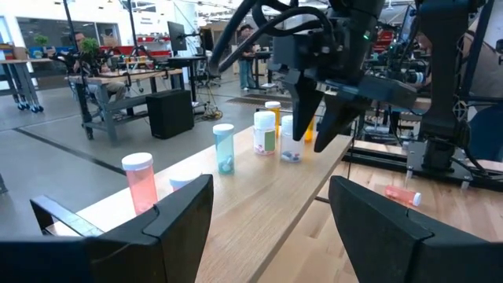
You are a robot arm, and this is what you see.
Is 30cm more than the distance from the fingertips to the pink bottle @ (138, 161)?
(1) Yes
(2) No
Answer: 1
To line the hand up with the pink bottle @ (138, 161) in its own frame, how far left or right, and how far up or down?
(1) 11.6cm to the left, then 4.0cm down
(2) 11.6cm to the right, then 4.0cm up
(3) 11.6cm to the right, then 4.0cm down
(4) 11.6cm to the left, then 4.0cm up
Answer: 1
